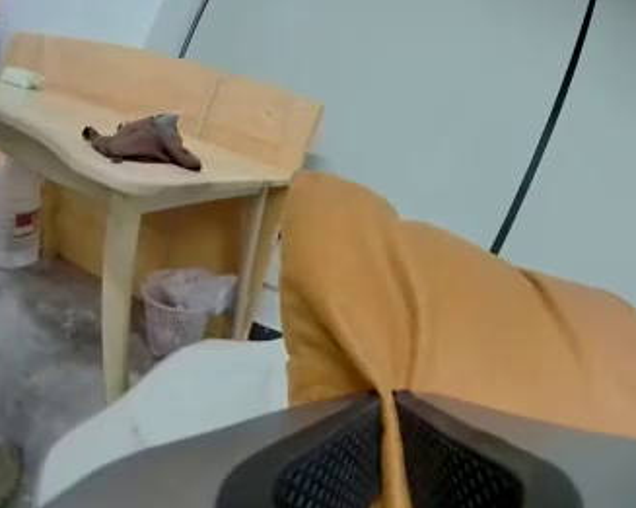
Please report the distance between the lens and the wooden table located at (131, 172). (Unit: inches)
The camera is 13 in from the wooden table located at (131, 172).
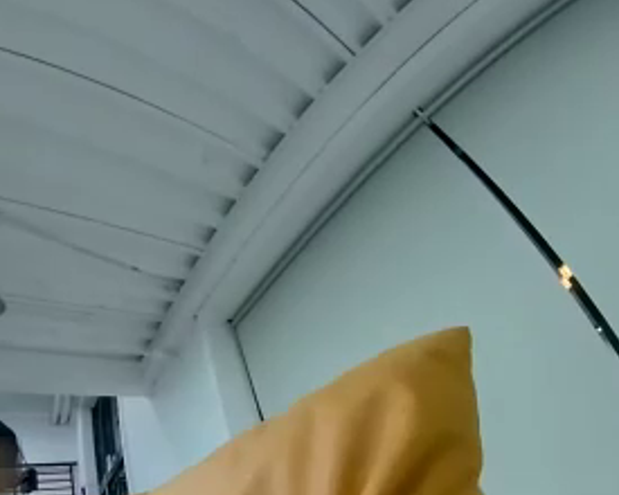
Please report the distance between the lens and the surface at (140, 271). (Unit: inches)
The camera is 89 in from the surface at (140, 271).
